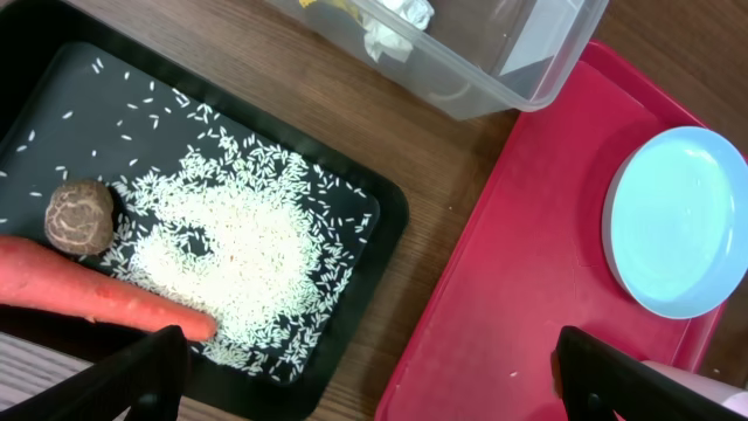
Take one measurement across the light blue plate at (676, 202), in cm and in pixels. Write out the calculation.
Real span: about 18.6 cm
Edges: (675, 129), (675, 318)
Span in the image = 318 - 129 = 189 px
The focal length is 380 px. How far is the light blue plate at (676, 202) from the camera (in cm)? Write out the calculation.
Distance = focal length * real span / span in the image = 380 * 18.6 / 189 = 37.4 cm
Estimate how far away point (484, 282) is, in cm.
33.3
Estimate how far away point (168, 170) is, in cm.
26.7
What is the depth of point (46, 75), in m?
0.248
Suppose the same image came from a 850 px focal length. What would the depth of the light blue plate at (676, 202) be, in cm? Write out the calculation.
Distance = focal length * real span / span in the image = 850 * 18.6 / 189 = 83.7 cm
